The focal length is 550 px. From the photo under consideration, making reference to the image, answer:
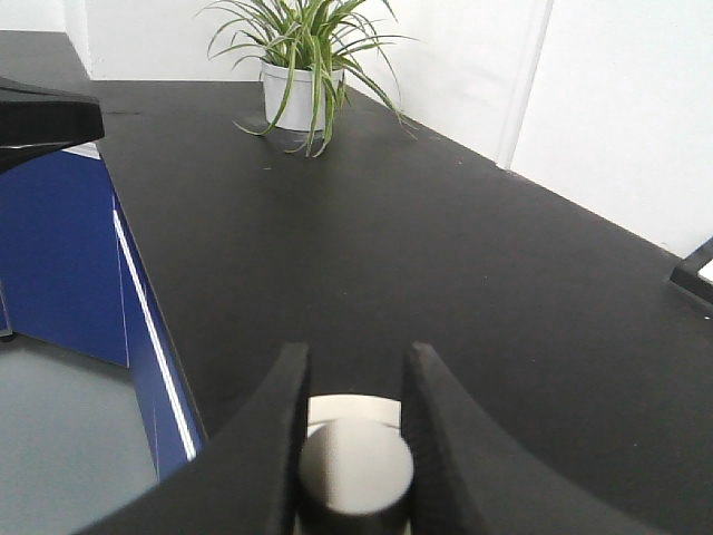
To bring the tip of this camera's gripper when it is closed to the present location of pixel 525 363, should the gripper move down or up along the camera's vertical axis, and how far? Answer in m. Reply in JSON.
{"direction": "down", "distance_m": 0.089}

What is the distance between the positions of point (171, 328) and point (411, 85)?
3.309 ft

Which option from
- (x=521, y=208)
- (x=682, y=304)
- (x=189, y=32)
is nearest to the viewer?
(x=682, y=304)

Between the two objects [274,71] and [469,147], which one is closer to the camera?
[274,71]

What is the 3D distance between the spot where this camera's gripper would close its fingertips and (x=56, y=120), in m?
0.268

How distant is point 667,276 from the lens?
2.564ft

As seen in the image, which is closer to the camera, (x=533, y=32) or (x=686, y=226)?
(x=686, y=226)

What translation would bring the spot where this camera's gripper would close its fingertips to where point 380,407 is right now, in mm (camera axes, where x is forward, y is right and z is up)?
(30, 6, -13)

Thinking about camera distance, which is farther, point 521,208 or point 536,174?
point 536,174

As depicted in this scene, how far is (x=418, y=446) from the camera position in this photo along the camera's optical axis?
102 millimetres

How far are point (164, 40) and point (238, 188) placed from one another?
2.501ft

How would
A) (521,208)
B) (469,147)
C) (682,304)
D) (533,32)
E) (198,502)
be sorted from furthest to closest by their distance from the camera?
(469,147) → (533,32) → (521,208) → (682,304) → (198,502)

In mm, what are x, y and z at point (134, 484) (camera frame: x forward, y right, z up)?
(1245, -508, -532)

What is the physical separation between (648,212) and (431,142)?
49.5cm

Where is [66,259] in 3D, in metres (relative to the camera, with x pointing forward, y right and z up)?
(1.362, -0.723, -0.027)

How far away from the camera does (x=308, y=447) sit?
0.332 ft

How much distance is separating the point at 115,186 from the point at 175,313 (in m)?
0.352

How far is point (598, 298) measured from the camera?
2.320 feet

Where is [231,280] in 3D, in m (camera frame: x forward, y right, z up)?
(0.644, -0.151, -0.038)

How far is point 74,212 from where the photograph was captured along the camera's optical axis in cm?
127.8

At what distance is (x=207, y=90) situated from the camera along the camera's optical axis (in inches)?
55.16

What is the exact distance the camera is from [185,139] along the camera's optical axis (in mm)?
1053

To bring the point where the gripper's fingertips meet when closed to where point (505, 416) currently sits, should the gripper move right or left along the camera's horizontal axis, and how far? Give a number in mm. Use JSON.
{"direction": "right", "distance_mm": 131}

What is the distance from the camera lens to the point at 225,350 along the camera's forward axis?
1.751 feet

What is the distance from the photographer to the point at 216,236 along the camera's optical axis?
734 millimetres

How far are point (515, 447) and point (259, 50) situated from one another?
163.0 centimetres

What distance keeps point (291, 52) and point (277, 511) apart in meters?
1.131
